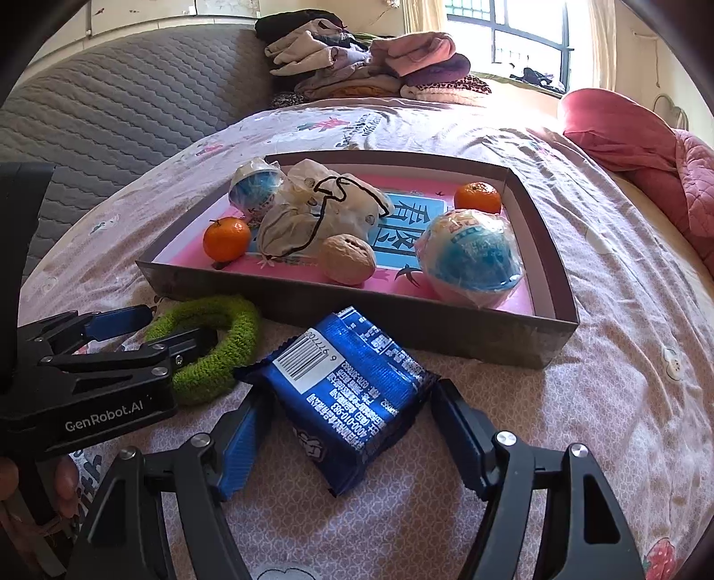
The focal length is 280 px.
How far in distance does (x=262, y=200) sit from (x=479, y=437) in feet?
0.711

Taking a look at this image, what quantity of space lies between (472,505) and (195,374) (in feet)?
0.433

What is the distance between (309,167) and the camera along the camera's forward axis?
0.591 feet

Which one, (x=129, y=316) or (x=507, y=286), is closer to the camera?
(x=507, y=286)

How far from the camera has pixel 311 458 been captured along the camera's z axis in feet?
0.304

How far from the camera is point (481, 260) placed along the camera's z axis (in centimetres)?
10.4

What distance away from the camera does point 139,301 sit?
0.182m

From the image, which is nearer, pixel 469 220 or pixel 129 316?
pixel 469 220

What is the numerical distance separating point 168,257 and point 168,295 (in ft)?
0.158

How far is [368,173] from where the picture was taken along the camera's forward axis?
284 mm

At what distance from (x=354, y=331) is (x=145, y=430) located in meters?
0.125

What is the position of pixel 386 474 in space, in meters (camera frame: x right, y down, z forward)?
(0.013, 0.063, 0.093)

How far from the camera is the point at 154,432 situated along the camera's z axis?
104mm

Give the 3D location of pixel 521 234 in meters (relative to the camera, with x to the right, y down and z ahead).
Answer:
(0.135, -0.063, 0.186)

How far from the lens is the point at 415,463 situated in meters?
0.096

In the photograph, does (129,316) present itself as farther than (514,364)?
Yes

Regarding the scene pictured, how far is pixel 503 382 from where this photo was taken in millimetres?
118

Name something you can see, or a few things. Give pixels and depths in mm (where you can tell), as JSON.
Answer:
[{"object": "barred window", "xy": [509, 31]}, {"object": "printed pink sheet", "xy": [446, 130], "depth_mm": 415}]
